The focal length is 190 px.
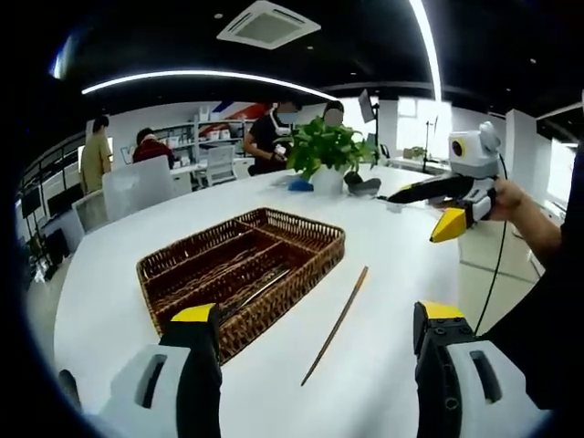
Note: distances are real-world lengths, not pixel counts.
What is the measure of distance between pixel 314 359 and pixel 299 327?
5.2 cm

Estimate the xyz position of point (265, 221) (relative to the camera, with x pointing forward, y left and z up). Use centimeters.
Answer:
(49.9, 11.5, 0.8)

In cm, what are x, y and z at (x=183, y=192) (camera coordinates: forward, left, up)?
(229.4, 177.4, 45.6)

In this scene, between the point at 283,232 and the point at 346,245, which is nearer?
the point at 346,245

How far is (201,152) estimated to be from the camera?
354.4 centimetres

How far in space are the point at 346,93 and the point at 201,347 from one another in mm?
5627

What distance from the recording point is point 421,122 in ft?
12.237

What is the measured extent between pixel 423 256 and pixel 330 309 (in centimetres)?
24.7

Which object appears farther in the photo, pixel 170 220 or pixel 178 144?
pixel 178 144

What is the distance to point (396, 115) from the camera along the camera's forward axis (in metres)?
4.049

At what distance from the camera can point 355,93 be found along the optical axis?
4.172 m

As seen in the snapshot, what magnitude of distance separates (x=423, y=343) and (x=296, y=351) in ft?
0.564

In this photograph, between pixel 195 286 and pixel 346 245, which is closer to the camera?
pixel 195 286

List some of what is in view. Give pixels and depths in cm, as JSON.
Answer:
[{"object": "thin brown stick", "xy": [337, 325], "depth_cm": 23.0}, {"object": "potted plant", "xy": [318, 155], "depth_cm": 68.1}, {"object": "wicker tray", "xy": [315, 260], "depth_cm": 28.5}, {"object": "white table", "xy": [401, 246], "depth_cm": 40.4}]

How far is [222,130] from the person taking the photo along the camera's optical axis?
368.4 cm

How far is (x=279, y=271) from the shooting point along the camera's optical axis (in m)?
0.326

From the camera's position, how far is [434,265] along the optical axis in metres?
0.329

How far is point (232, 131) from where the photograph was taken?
3.683m
